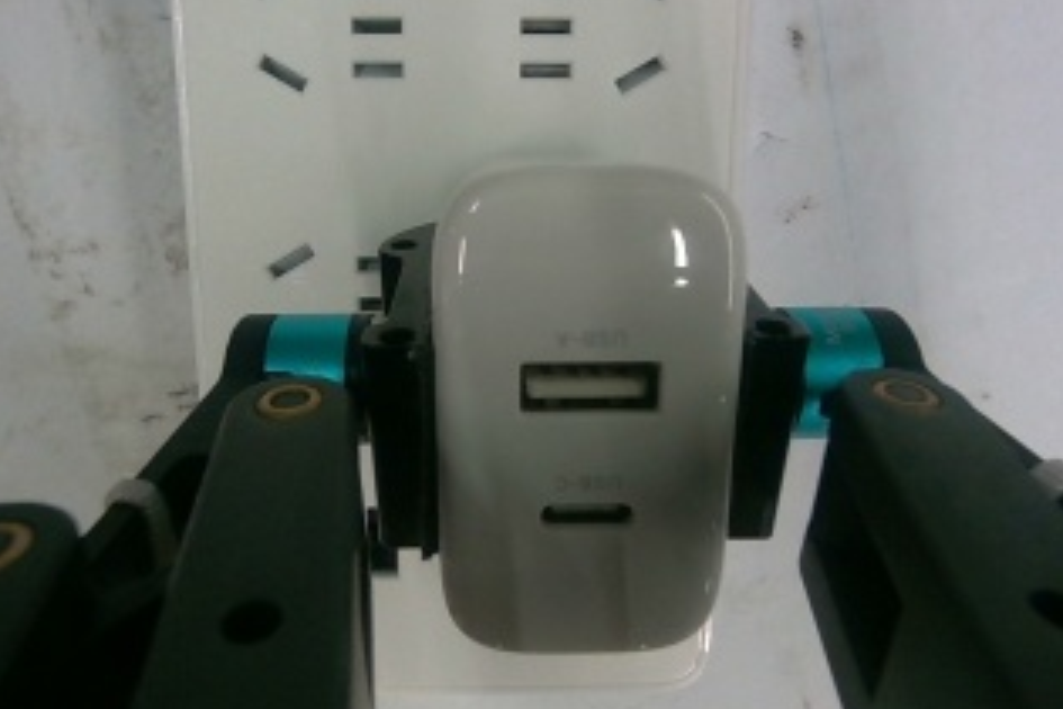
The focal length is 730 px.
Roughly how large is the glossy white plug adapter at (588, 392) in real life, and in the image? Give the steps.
Physical size ~ 5.9 cm
Endpoints: (588, 167), (588, 649)
Size in pixels = 649 - 167 = 482 px
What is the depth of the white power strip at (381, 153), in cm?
11.0
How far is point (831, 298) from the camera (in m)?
0.144
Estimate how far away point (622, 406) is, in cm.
8.4
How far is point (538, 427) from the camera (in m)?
0.085
